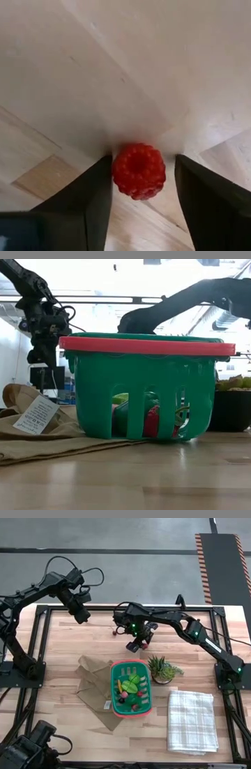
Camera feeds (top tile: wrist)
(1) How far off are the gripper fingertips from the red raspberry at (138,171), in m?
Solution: 0.012 m.
